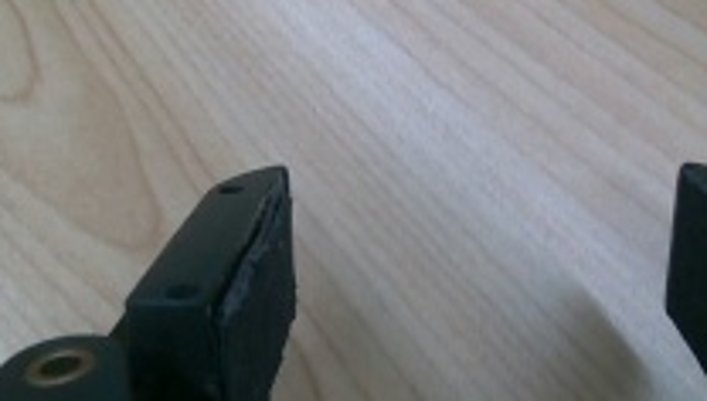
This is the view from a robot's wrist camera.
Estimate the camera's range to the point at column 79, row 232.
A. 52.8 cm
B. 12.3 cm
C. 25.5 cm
B.
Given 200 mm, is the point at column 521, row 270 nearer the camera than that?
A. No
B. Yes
B.
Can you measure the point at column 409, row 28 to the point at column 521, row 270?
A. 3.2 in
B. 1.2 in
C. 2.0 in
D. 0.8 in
C.
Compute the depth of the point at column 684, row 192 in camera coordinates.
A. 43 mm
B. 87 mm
B.
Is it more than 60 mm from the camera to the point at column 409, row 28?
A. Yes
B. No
A.
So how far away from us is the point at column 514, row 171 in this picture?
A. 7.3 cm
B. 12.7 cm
B.
